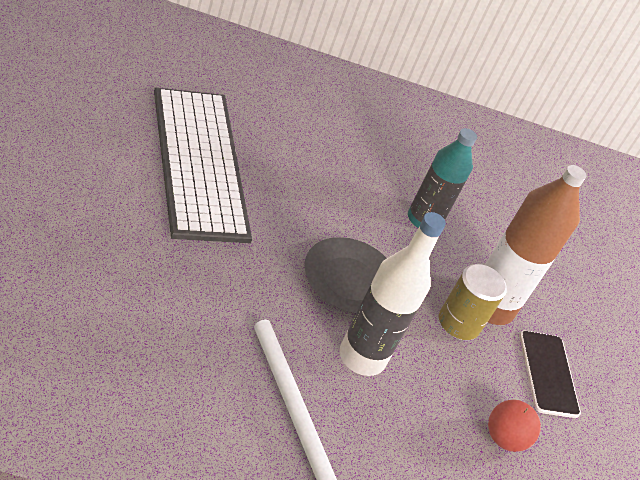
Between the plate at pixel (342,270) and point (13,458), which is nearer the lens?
point (13,458)

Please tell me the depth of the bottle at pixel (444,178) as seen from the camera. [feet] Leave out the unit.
5.4

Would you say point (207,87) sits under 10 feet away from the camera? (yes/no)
Yes

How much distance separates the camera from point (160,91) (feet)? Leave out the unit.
5.8

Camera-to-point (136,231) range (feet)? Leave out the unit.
5.1

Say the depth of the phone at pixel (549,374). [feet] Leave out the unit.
5.2

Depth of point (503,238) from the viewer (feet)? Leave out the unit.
5.1

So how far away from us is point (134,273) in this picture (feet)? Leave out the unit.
4.9

